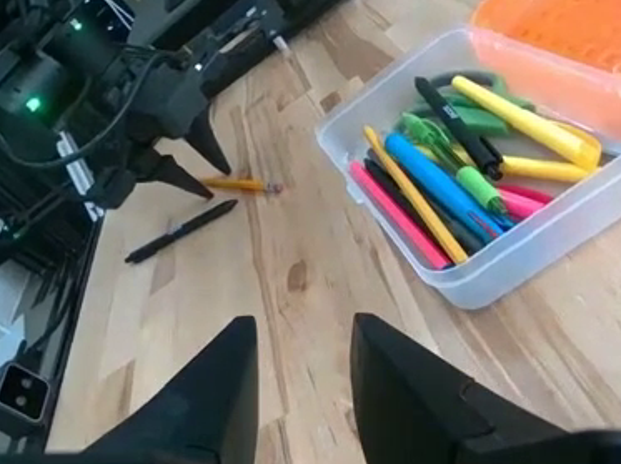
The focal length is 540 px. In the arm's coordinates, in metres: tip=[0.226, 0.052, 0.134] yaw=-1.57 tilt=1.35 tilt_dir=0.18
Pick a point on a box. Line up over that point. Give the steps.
Box: pixel (457, 168)
Spot straight below the gripper: below the image
Gap right in the image ≈ 0.038 m
Gap up in the image ≈ 0.204 m
Image right, in the arm's axes = (cos(yaw), sin(yaw)) = (cos(-1.57), sin(-1.57)) = (0.001, -1.000)
Image up, in the arm's axes = (-sin(yaw), cos(yaw)) = (1.000, 0.001)
Move = gap right × image right + gap up × image up = 0.038 × (0.001, -1.000) + 0.204 × (1.000, 0.001) = (0.204, -0.038) m
Target = tip + move = (0.226, 0.052) + (0.204, -0.038) = (0.430, 0.014) m
Distance to move = √(0.204² + (-0.038)²) = 0.208 m
Already lined up (within 0.02 m)? 0.208 ≥ 0.02, so no
